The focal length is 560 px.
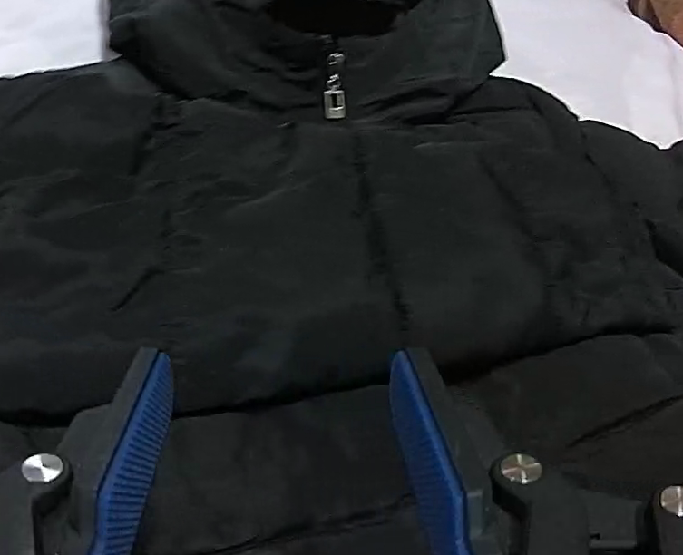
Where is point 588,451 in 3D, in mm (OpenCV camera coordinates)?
(112, 80, 227)

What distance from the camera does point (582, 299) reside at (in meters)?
0.286

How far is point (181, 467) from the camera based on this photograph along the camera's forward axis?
17.2 cm

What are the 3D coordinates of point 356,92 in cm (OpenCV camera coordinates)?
(1.0, -11.3, 32.9)

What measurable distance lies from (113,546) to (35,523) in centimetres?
1.2

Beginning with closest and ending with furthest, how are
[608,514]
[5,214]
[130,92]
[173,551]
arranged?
[608,514], [173,551], [5,214], [130,92]

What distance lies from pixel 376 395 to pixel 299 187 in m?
0.110

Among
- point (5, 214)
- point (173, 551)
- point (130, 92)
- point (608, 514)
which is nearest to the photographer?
point (608, 514)

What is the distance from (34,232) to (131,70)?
143 millimetres

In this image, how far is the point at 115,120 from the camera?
0.743 feet

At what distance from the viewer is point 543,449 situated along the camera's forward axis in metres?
0.223

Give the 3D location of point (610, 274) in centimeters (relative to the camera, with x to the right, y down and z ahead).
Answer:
(16.0, 0.2, 30.4)

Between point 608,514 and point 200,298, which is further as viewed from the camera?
point 200,298

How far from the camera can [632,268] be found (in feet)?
1.025

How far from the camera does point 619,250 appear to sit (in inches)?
12.58

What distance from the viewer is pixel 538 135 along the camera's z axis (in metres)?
0.367

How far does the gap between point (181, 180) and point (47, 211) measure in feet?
0.206

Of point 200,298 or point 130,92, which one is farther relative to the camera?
point 130,92

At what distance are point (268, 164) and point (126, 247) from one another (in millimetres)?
89

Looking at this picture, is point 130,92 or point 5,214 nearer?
point 5,214

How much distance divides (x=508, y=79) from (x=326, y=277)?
0.849 feet

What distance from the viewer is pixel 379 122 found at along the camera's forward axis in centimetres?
32.9

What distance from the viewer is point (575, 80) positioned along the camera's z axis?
511 millimetres
